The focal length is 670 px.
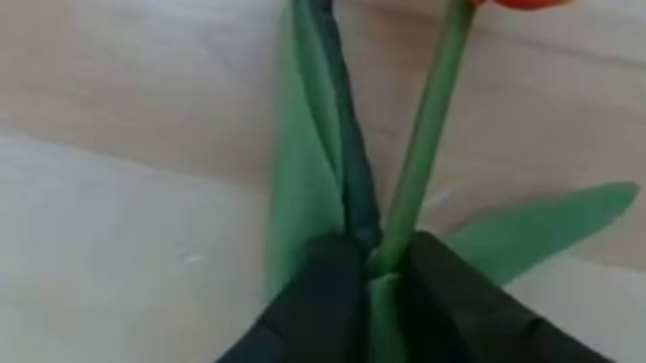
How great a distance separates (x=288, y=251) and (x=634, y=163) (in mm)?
64

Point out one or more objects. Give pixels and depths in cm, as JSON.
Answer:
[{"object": "tulip stem", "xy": [425, 148], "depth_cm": 10.1}]

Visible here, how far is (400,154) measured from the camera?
115 mm

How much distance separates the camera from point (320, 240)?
0.11 meters

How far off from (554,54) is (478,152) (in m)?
0.02

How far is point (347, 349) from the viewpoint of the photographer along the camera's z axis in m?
0.07

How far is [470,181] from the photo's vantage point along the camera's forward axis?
0.12 m

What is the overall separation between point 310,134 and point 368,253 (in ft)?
0.07

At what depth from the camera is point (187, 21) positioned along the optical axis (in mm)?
113

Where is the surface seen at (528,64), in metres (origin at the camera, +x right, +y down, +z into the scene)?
(0.036, -0.021, 0.117)

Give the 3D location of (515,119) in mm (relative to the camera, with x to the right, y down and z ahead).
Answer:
(34, -11, 117)

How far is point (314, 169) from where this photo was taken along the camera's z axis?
10.7 cm

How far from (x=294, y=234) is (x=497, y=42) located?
49 millimetres

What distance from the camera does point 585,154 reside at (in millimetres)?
118

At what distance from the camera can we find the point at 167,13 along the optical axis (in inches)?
4.42
